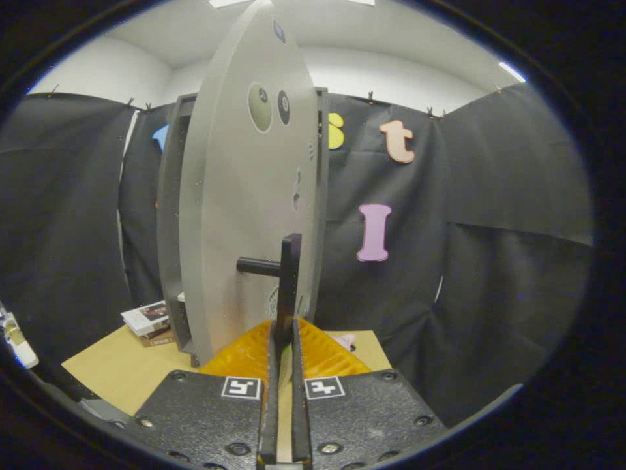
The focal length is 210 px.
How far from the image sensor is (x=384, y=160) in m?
0.949

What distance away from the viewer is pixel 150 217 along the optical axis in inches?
34.07

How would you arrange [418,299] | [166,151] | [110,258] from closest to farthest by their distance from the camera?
1. [166,151]
2. [110,258]
3. [418,299]

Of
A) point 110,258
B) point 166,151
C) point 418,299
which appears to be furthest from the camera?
point 418,299

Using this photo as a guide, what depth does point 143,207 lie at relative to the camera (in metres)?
0.853

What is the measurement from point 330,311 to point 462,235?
2.650ft

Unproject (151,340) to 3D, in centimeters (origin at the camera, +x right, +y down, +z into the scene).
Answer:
(-58.6, 45.5, 53.3)

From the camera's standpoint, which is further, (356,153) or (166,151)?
(356,153)

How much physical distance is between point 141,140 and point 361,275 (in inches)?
58.69

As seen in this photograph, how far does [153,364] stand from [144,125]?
1.406 meters

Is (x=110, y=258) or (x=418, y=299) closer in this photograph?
(x=110, y=258)

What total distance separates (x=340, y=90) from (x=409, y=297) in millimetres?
1332

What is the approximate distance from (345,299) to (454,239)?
0.669 meters

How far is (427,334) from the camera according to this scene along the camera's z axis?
0.994 meters

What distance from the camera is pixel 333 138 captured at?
94.0cm

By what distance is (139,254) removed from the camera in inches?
34.25

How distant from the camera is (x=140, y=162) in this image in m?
0.826

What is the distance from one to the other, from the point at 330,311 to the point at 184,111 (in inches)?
44.66

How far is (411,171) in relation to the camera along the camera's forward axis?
3.128 feet

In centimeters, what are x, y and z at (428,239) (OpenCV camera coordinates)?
(60.1, 2.2, 99.2)

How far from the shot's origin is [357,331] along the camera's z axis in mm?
875

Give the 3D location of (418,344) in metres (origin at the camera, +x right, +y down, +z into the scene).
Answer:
(0.688, 0.750, 1.045)
